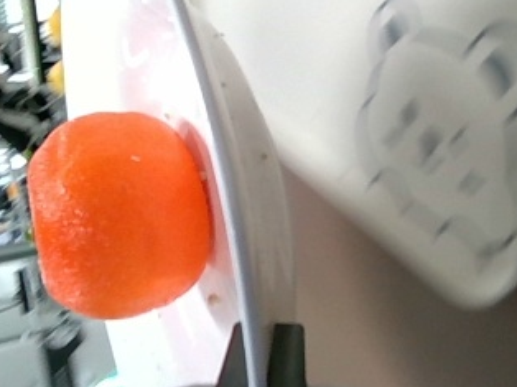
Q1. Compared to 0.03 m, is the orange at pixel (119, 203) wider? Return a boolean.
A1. true

